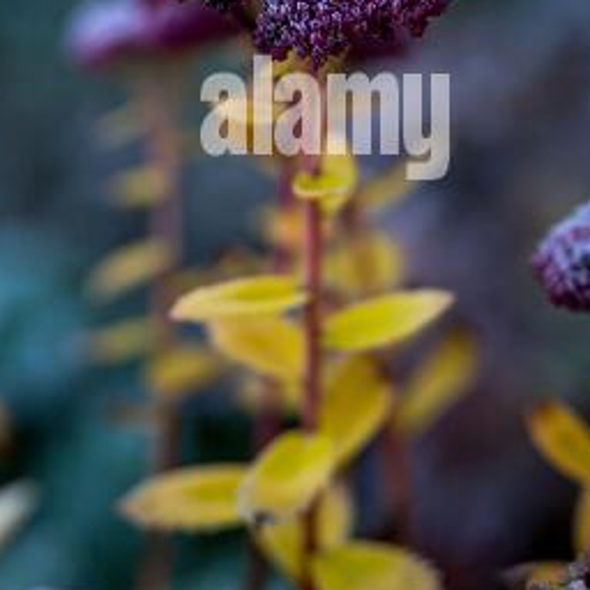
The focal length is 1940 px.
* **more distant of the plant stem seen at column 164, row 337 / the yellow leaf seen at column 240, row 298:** the plant stem
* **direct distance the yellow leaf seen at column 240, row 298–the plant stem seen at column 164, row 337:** 19.3 centimeters
